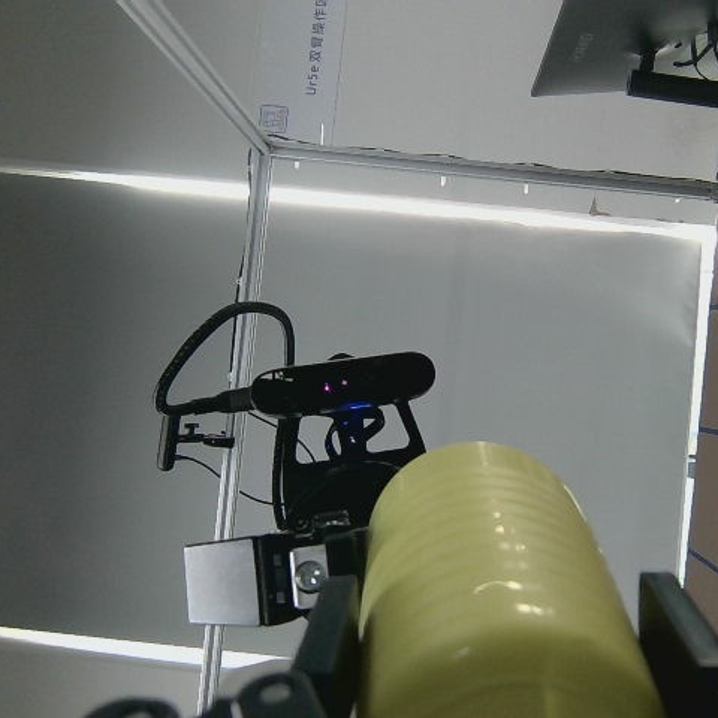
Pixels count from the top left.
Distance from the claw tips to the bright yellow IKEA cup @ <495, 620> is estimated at 2 in.
